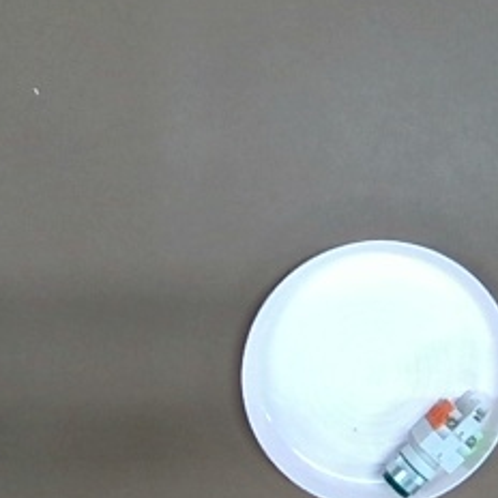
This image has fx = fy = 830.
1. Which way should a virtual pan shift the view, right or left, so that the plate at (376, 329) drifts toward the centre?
right
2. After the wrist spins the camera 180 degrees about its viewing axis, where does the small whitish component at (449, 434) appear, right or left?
left
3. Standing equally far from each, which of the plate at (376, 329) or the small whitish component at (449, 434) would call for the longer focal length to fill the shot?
the small whitish component
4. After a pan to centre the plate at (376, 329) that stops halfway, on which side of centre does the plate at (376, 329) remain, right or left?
right
